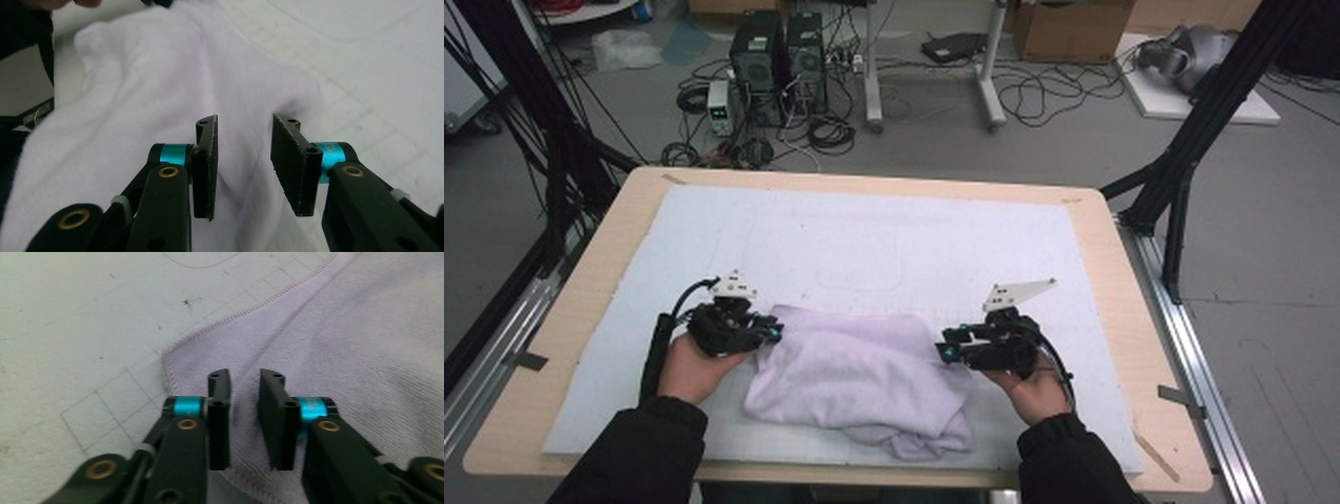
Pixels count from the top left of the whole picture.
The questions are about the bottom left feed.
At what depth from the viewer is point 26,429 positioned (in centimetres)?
11.0

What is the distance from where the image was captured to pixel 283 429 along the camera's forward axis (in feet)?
0.248

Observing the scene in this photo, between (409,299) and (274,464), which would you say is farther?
(409,299)

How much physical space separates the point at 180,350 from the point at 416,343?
13.8 cm

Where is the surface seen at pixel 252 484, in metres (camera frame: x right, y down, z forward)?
(0.012, 0.042, 0.088)

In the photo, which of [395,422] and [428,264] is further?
[428,264]

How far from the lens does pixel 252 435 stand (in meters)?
0.095

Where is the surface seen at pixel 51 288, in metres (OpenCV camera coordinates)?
(-0.112, -0.059, 0.149)

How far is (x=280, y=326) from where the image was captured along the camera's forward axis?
0.141 meters

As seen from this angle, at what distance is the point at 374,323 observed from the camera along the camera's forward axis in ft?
0.481

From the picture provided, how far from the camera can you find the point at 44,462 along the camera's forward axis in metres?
0.105

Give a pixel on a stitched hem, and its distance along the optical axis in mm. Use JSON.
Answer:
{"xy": [246, 312], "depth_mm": 148}

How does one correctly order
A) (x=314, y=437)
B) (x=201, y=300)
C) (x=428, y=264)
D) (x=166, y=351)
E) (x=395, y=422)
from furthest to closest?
(x=428, y=264) → (x=201, y=300) → (x=166, y=351) → (x=395, y=422) → (x=314, y=437)

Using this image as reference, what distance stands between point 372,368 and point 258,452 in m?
0.077

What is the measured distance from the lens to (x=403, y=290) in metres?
0.169

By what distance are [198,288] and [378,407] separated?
0.429 ft

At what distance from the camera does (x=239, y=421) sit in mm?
98

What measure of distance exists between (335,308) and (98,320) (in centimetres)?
15.7
